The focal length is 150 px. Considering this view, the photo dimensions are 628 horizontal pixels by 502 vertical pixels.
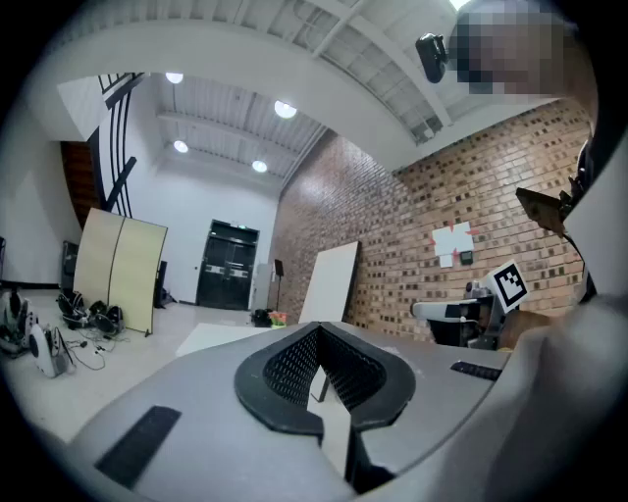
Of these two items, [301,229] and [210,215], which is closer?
[301,229]

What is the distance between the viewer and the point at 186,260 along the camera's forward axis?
4.309 m

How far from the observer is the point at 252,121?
3.781 m

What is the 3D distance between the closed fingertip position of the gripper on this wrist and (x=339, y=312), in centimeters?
153.6

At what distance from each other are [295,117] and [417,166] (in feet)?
14.478

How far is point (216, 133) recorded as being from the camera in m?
4.036

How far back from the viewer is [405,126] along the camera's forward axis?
117.9cm

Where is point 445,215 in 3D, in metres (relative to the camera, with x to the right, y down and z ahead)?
(1.050, -0.278, 0.976)

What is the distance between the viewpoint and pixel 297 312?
2.810m

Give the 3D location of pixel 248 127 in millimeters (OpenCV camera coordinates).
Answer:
(-2375, -4215, 4035)

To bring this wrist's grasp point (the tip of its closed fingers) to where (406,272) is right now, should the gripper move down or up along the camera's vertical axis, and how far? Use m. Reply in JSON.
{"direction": "down", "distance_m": 0.152}

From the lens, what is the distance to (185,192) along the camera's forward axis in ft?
14.581

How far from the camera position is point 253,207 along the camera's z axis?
5.979 meters

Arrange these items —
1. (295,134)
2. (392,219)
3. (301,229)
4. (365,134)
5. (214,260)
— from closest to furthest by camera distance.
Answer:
1. (365,134)
2. (392,219)
3. (301,229)
4. (295,134)
5. (214,260)

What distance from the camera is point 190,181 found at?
456.2cm

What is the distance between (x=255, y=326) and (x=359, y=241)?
356.0cm

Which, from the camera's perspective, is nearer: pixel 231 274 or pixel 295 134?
pixel 295 134

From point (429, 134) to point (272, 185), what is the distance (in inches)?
257.51

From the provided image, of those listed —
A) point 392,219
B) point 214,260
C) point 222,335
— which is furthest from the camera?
point 214,260

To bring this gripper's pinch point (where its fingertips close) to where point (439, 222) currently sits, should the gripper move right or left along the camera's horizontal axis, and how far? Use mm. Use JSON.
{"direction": "right", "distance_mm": 1000}

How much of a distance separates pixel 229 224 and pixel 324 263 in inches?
193.43

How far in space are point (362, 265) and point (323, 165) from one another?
2.705 metres

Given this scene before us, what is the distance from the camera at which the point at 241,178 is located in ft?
18.980

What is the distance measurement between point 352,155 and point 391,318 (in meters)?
2.521

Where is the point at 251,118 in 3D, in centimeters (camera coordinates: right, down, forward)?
(-213.4, -427.7, 366.6)

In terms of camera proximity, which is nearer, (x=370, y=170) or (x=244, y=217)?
(x=370, y=170)

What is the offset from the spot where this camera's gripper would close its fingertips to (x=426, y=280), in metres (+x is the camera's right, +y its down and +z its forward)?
(0.876, 0.205, 0.927)
